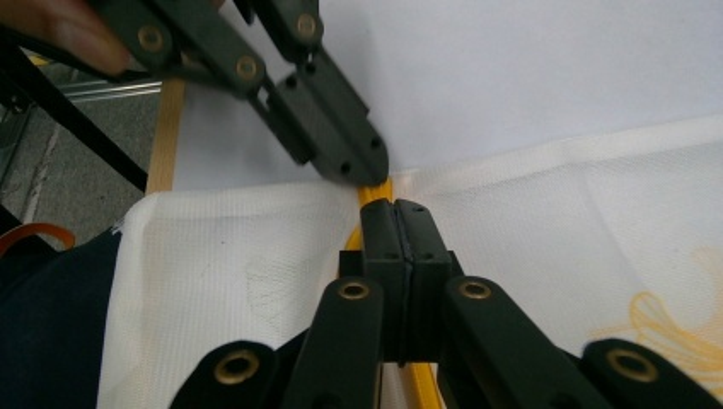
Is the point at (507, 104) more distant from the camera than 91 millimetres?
yes
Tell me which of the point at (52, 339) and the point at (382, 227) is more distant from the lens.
the point at (52, 339)
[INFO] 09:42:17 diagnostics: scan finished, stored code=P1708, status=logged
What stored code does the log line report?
P1708
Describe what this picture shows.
Black jointed grippers are working on a yellow strip along a piece of white mesh fabric lying on a white surface.
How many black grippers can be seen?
Two
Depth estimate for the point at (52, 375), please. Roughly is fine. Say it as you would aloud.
one hundred fifty-one millimetres
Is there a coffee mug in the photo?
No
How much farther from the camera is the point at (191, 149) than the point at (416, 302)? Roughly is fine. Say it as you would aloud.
seventy-four millimetres
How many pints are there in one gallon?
8 pints
